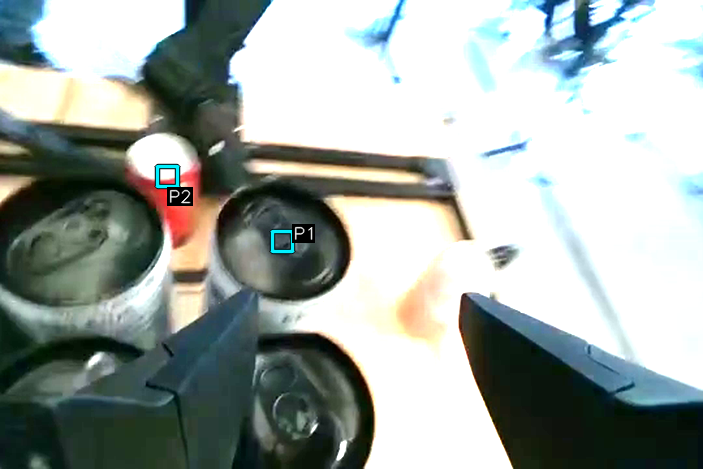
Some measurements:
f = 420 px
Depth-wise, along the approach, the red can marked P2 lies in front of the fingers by 28.0 cm.
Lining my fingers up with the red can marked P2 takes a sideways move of 16.0 cm left.
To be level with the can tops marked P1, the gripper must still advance 5.3 cm.
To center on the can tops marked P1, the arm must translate left.
